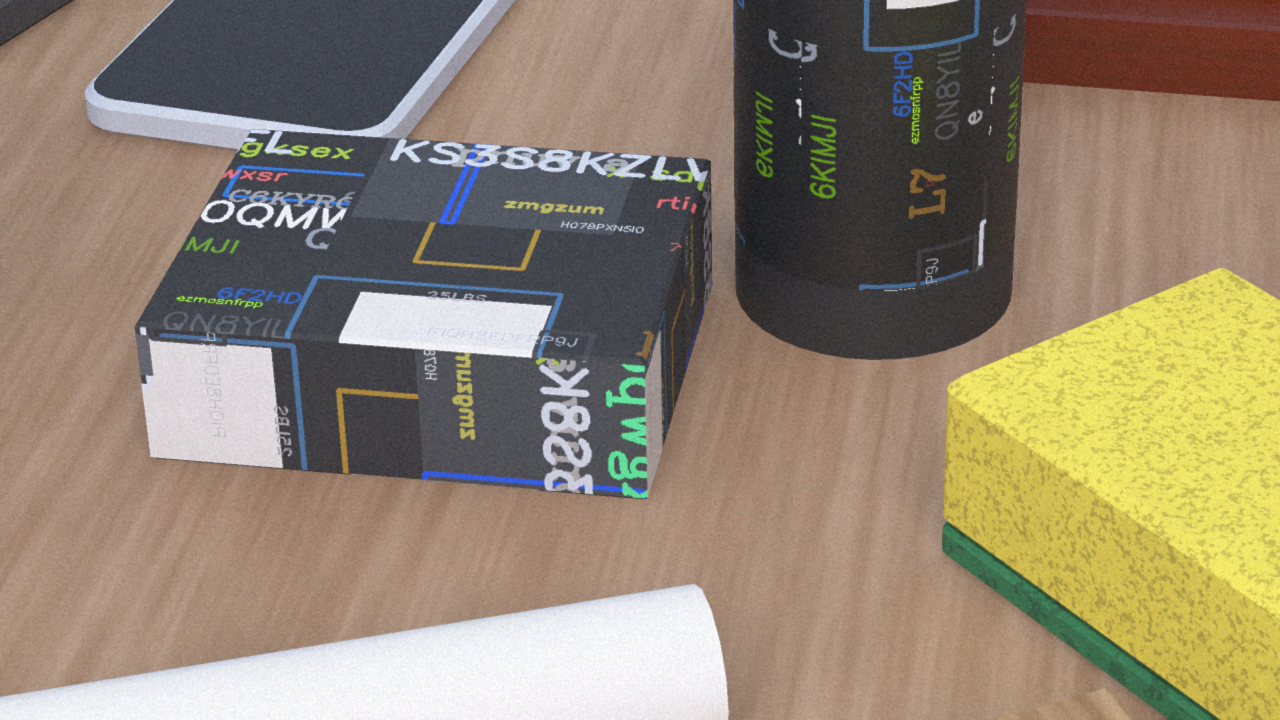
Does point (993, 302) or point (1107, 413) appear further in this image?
point (993, 302)

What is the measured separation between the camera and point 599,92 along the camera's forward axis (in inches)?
26.78

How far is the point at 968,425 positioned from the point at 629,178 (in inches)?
4.00

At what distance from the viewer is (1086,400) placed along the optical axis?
1.678 ft

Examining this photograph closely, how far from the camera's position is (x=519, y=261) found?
564mm

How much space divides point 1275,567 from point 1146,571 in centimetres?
2.3

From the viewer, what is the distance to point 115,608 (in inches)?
20.80

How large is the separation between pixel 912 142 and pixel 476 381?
0.089 metres

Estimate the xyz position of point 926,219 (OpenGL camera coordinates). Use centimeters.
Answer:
(5.2, 2.5, -57.3)

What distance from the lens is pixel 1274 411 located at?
0.508m

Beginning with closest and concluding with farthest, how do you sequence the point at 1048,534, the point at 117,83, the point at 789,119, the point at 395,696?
the point at 395,696 < the point at 1048,534 < the point at 789,119 < the point at 117,83

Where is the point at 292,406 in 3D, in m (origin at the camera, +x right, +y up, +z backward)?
(-0.060, -0.008, -0.553)

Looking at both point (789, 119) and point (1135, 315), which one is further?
point (789, 119)

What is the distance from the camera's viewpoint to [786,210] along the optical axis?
22.78 inches

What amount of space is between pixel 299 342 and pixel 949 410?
0.369 feet

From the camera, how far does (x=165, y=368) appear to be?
21.80 inches

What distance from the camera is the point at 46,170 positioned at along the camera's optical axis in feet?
2.153
